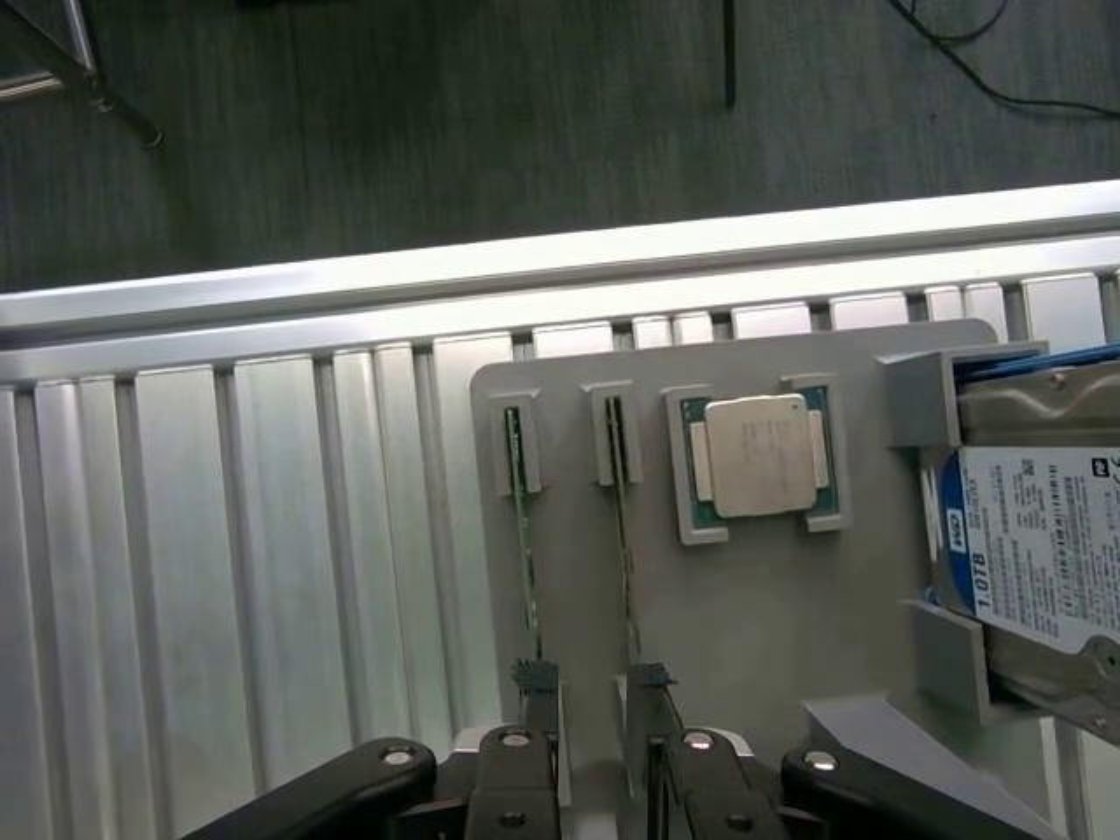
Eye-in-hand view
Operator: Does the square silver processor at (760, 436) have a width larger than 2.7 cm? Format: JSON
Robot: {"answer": true}
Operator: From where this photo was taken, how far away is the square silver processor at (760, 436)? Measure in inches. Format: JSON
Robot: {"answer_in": 9.9}
